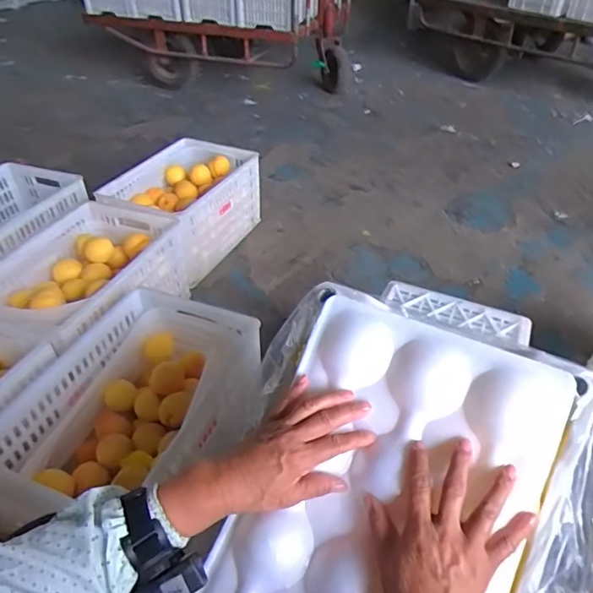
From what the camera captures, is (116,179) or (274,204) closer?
(116,179)

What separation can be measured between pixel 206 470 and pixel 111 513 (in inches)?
3.49

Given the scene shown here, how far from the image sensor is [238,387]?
84.5 centimetres

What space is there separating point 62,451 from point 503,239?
139.6 cm

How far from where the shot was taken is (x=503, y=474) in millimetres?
437

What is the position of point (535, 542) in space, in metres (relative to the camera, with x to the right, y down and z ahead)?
(0.220, 0.227, 0.445)

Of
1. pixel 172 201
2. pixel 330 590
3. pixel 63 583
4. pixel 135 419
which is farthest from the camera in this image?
pixel 172 201

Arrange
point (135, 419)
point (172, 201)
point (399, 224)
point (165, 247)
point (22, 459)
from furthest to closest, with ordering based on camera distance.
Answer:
point (399, 224) > point (172, 201) > point (165, 247) > point (135, 419) > point (22, 459)

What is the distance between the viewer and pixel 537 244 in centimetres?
153.0

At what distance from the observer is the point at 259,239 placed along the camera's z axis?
5.381ft

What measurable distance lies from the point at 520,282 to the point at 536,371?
3.442 feet

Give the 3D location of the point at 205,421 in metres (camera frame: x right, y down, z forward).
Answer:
(-0.163, 0.224, 0.868)

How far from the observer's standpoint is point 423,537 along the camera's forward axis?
0.41 metres

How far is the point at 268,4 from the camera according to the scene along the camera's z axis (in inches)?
93.80

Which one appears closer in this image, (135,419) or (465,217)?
(135,419)

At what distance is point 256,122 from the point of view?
7.952 ft

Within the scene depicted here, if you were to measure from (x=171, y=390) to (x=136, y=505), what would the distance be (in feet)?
1.88

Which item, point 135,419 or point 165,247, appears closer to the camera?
point 135,419

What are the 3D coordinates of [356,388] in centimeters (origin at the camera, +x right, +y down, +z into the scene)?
(6.3, 9.8, 51.4)

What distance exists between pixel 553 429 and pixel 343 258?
116.6 centimetres

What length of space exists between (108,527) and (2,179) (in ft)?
4.76

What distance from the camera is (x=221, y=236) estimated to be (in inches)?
61.08

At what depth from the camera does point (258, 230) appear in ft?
5.47
